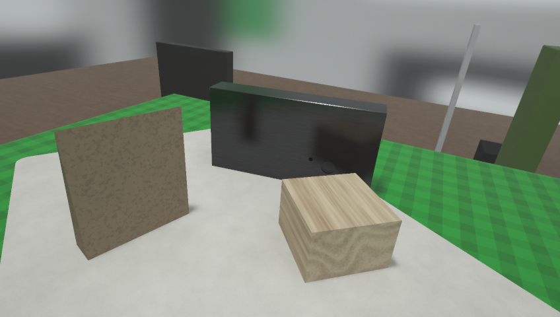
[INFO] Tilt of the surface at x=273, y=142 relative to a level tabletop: 90°
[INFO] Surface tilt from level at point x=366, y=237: 90°
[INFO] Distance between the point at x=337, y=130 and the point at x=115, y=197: 23 centimetres
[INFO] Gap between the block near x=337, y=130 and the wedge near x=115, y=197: 9 centimetres
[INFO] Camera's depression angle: 26°
